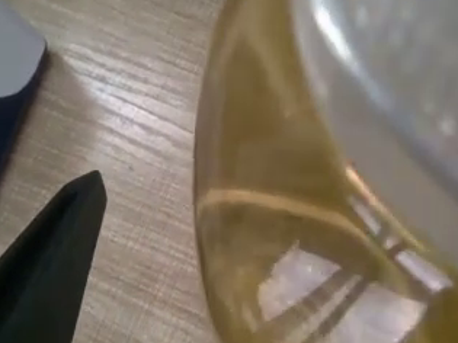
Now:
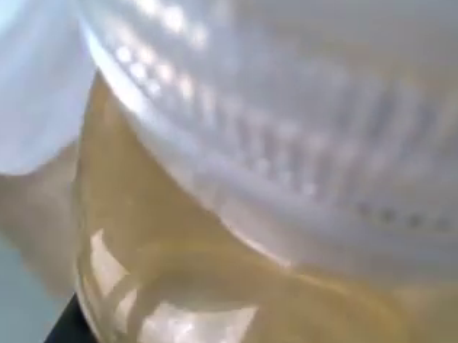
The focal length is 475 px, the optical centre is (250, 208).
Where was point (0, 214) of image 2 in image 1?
out of view
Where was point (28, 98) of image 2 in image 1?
out of view
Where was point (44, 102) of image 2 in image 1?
out of view
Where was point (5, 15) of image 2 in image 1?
out of view
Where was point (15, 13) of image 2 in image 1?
out of view
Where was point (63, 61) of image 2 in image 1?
out of view
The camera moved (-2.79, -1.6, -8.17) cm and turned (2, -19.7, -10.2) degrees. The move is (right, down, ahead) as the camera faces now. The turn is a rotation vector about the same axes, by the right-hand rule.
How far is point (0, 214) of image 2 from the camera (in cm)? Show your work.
Same point in image 1: out of view, so can't triangulate
Depth: about 37.3 cm
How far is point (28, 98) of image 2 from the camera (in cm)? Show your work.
Same point in image 1: out of view, so can't triangulate
Depth: about 30.9 cm
